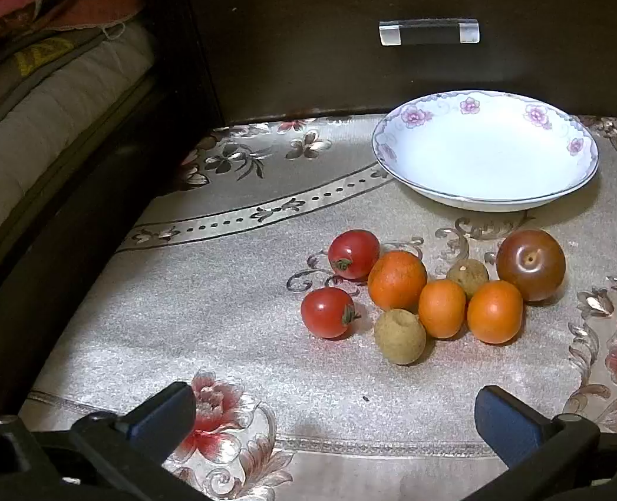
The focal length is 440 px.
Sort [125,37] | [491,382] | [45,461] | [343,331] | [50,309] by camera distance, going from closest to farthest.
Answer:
1. [45,461]
2. [491,382]
3. [343,331]
4. [50,309]
5. [125,37]

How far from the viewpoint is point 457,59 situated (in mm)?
370

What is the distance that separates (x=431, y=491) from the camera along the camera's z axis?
166 millimetres

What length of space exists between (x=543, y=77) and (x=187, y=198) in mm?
356

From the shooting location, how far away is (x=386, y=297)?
0.763ft

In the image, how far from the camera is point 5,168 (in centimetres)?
25.2

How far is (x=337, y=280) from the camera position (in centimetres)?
27.5

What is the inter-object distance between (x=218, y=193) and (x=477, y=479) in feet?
1.00

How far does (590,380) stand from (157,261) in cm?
29.9

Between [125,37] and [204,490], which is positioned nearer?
[204,490]

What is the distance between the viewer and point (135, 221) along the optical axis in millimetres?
375

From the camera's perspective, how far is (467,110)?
37.8 centimetres

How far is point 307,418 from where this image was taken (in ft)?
0.68

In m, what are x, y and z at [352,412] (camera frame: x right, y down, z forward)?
(0.021, 0.079, 0.204)

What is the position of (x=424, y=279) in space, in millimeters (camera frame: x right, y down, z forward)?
(63, 15, 235)

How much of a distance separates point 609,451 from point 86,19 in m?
0.45

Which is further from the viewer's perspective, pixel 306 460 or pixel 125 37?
pixel 125 37
